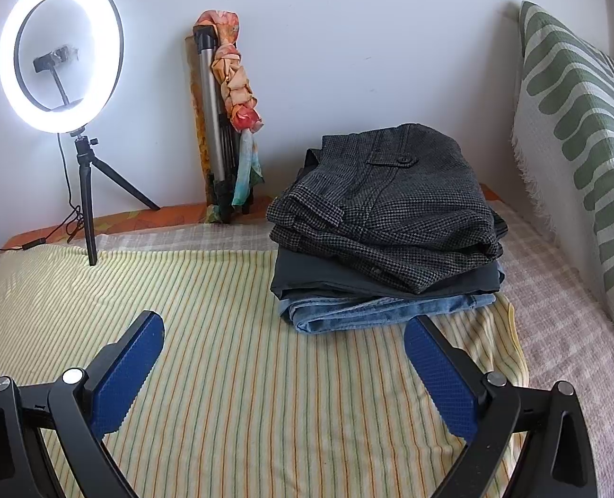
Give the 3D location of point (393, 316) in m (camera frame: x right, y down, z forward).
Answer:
(0.082, 0.064, 0.262)

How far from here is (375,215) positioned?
0.247m

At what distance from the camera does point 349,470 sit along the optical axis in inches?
6.60

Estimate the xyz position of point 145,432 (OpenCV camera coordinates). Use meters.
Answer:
(-0.133, 0.160, 0.185)

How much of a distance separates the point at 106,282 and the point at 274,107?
1.178 ft

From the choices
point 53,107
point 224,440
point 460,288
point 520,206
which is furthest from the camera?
point 520,206

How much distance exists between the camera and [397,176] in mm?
307

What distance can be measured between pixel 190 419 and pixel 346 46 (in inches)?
19.77

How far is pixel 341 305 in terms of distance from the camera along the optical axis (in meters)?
0.261

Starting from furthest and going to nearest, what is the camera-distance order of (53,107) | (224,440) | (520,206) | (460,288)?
1. (520,206)
2. (53,107)
3. (460,288)
4. (224,440)

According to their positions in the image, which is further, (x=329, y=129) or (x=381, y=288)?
(x=329, y=129)

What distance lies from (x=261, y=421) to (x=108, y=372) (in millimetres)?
176

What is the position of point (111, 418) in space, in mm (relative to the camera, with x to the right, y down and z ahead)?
(-53, 49, 58)

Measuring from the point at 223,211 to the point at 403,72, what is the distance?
36.5cm

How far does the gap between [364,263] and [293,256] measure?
0.213 feet

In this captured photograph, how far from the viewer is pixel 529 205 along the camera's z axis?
43.6cm

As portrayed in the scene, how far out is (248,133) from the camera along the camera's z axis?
0.369 meters

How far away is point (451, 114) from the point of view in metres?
0.441

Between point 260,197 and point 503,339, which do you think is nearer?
point 503,339

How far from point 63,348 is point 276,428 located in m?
0.265

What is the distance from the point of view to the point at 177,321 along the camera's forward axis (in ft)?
0.939

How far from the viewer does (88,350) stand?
244mm

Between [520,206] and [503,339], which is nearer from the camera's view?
[503,339]
